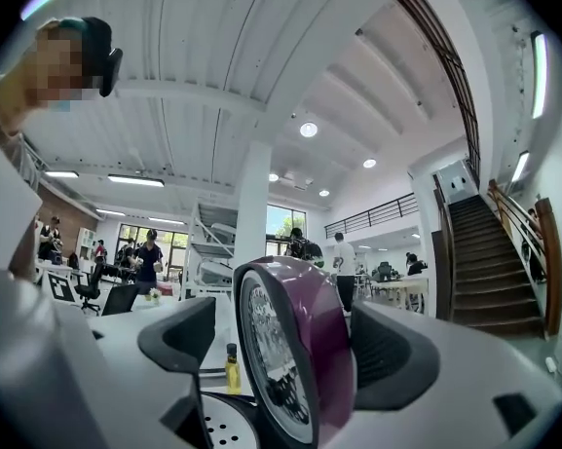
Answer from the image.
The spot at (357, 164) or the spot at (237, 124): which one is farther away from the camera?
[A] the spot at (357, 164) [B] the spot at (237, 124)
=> A
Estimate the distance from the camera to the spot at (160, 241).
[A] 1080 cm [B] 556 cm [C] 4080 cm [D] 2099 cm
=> B
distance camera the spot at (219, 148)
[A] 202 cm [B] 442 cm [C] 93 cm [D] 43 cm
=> A
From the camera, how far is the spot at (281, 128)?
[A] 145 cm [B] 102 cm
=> A
